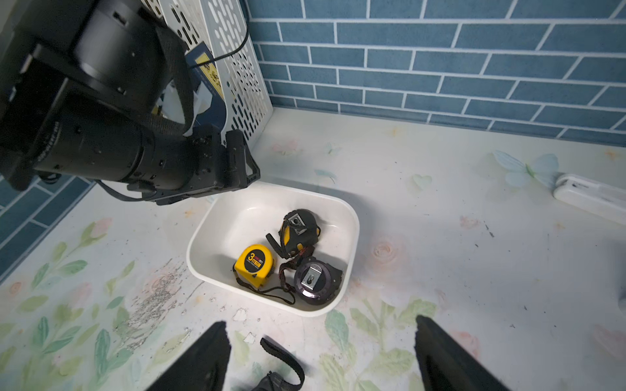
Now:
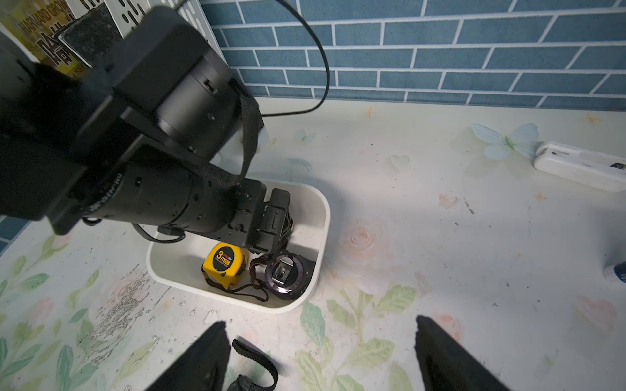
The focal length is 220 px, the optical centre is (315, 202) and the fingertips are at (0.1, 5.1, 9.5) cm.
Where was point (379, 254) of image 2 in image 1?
[401, 268]
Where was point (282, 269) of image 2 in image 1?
[311, 276]
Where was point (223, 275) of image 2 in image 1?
[254, 276]
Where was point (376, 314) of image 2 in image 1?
[398, 326]
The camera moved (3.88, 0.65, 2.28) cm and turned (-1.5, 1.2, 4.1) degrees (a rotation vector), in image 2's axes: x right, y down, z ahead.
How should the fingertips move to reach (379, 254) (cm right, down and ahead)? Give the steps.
Match in image 1: (401, 268)
Lens distortion: small
Corrected for the turn = (401, 268) rotated by (1.5, -1.2, -4.1) degrees = (399, 255)
Shift in x = 399 - 379 = 20 px
Pixels from centre = 399 - 315 = 84 px
Depth = (focal length * move right - pixels from centre * move ahead) / shift = (220 * 3.88 - 84 * 2.28) / 20 = (853.6 - 191.52) / 20 = 662.08 / 20 = 33.1 cm
Right of the camera: about 9.5 cm
Down from the camera: about 7.2 cm
Offset = (right, down, depth) - fingertips = (9.5, 7.2, 33.1) - (0.1, 5.1, 9.5) = (9.4, 2.1, 23.6) cm
Would closing now pinch that exact spot? no
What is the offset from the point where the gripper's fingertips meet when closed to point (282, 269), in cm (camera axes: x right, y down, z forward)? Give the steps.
Match in image 1: (311, 276)
Lens distortion: small
Corrected for the turn = (311, 276) rotated by (1.5, -1.2, -4.1) degrees = (312, 270)
Shift in x = 312 - 282 = 30 px
Pixels from centre = 312 - 315 = -3 px
Depth = (focal length * move right - pixels from centre * move ahead) / shift = (220 * 3.88 - (-3) * 2.28) / 30 = (853.6 - (-6.84)) / 30 = 860.44 / 30 = 28.7 cm
Right of the camera: about -4.4 cm
Down from the camera: about 8.2 cm
Offset = (right, down, depth) - fingertips = (-4.4, 8.2, 28.7) - (0.1, 5.1, 9.5) = (-4.5, 3.1, 19.2) cm
Would closing now pinch that exact spot? no
